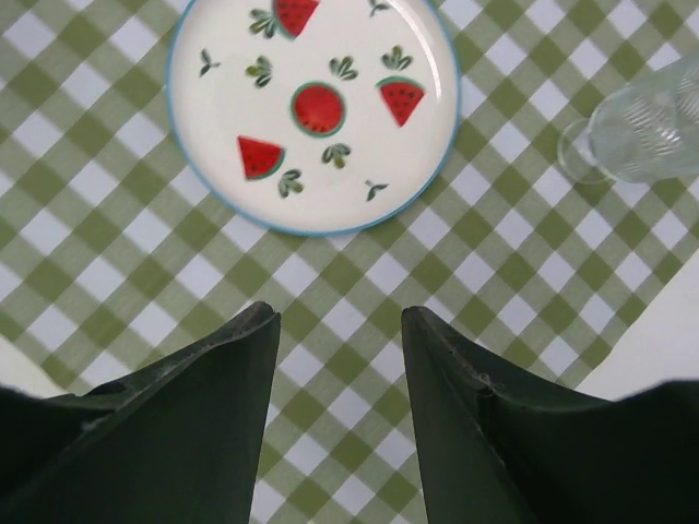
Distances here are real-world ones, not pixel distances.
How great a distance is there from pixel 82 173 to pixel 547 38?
0.368m

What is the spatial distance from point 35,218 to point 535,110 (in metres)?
0.382

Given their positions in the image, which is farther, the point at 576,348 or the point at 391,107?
the point at 576,348

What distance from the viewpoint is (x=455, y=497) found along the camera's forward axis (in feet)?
0.266

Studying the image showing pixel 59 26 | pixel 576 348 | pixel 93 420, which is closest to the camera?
pixel 93 420

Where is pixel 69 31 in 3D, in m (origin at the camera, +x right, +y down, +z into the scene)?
(-0.195, -0.160, 0.298)

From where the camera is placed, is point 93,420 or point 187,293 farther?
point 187,293

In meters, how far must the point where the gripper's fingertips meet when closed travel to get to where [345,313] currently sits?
0.177

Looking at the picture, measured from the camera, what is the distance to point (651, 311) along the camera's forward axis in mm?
355

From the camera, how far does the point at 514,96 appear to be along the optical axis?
0.336 metres

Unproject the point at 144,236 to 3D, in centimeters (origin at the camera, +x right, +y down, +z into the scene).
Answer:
(-14.5, -1.6, 30.7)

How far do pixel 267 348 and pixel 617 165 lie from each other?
0.878 feet

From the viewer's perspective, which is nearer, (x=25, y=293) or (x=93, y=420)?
(x=93, y=420)

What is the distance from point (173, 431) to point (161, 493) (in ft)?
0.034

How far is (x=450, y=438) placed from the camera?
3.30 inches

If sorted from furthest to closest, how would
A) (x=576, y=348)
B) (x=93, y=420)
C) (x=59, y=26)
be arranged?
(x=576, y=348), (x=59, y=26), (x=93, y=420)

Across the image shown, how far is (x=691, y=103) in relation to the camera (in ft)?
0.747

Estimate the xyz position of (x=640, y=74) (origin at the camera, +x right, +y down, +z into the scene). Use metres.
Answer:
(0.241, -0.151, 0.347)

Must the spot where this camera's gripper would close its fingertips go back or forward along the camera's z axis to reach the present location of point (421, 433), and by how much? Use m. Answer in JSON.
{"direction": "back", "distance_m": 0.033}

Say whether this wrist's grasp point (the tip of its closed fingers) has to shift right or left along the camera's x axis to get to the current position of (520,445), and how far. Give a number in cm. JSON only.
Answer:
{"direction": "right", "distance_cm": 2.4}

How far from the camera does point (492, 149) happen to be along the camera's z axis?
0.335m

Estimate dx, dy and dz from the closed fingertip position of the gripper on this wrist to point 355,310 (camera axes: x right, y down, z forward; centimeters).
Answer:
(0.9, 2.1, 17.7)

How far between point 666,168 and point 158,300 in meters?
0.346

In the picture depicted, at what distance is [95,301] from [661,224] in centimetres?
44.9

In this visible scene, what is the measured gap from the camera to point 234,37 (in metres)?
0.303

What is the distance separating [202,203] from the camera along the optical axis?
31.1cm

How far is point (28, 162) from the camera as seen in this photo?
0.297m
